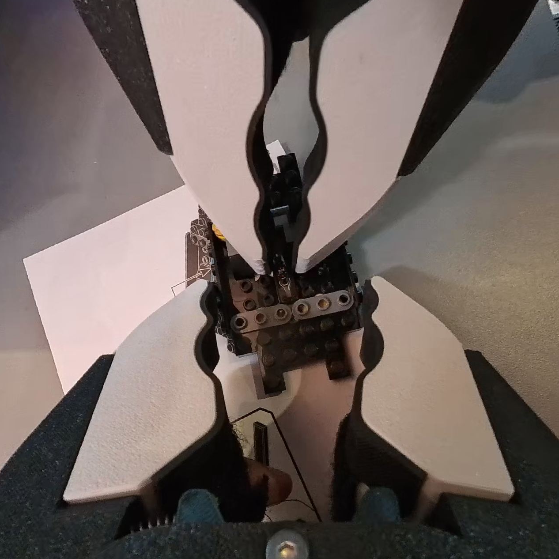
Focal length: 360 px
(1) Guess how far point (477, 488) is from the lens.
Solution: 5.8 cm.
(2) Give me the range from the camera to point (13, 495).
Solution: 5.9 cm.
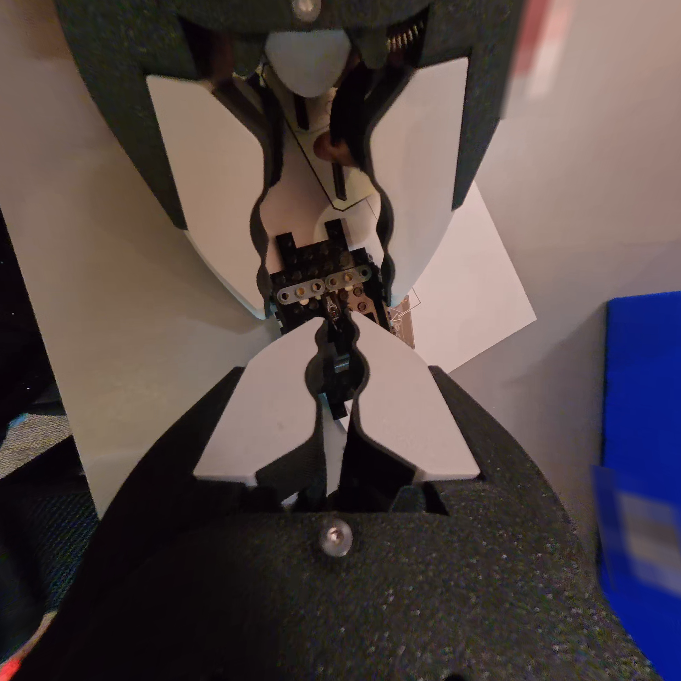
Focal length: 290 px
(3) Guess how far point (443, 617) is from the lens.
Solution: 4.1 cm.
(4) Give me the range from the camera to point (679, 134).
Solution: 16.6 cm.
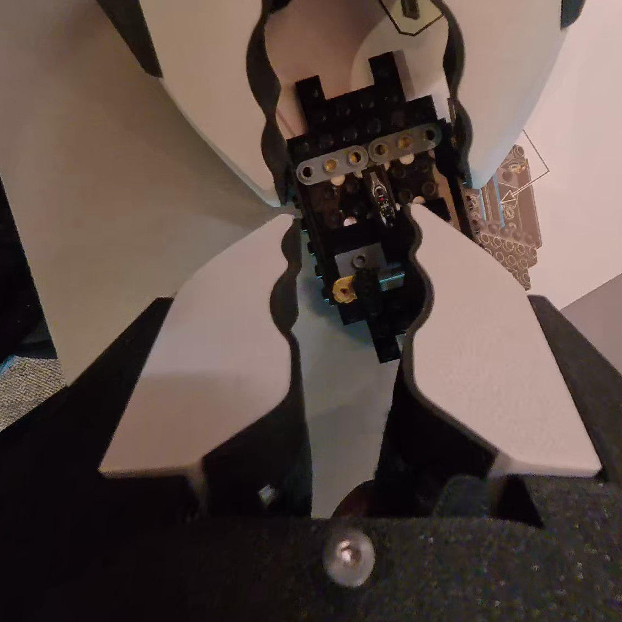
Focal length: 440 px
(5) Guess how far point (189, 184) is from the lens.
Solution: 15.8 cm.
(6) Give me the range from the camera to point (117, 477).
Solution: 6.9 cm.
